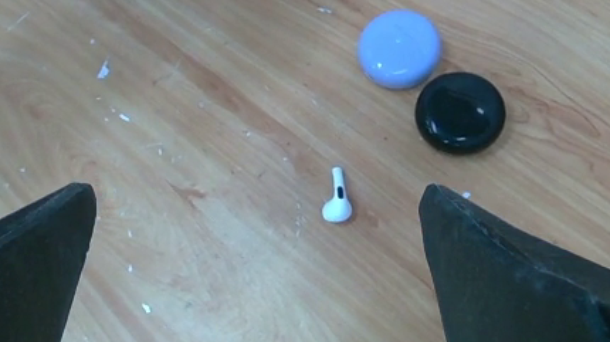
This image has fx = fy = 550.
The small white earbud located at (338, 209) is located 0.166 meters from the end effector's fingertips.
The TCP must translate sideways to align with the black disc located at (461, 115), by 0.107 meters to the right.
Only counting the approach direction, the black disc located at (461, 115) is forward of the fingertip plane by 0.120 meters.
